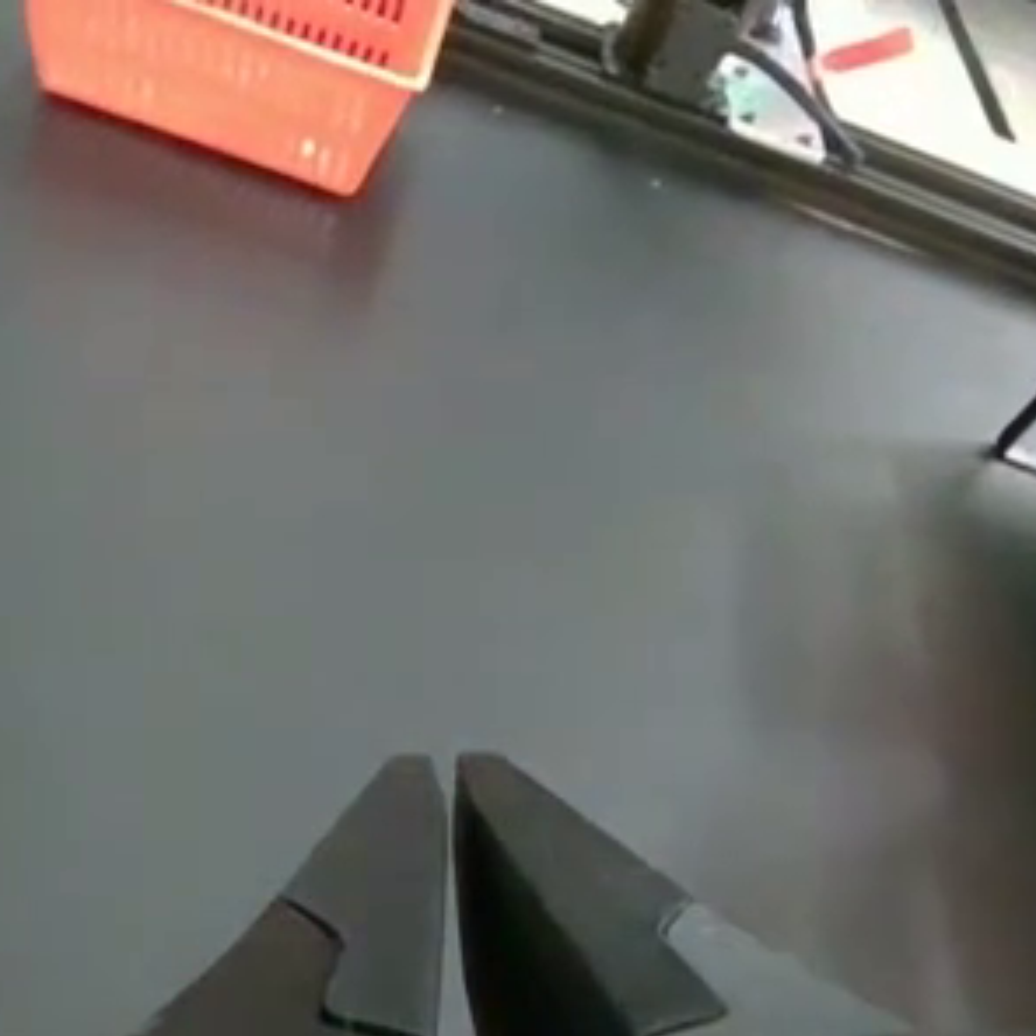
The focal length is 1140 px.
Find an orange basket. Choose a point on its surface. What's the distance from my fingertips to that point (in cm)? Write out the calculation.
Where the fingertips would meet: pixel (472, 826), depth ≈ 10.9 cm
Orange basket: pixel (278, 82), depth ≈ 40.2 cm
Ahead = object depth - fingertip depth = 40.2 - 10.9 = 29.3 cm
Right of the fingertips ≈ -4.0 cm
Down from the fingertips ≈ -21.3 cm
Straight-line distance = √(ahead² + right² + down²) = √(29.3² + (-4.0)² + (-21.3)²) = 36.4 cm
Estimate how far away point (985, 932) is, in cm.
31.1
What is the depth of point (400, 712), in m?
0.302
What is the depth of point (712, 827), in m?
0.307
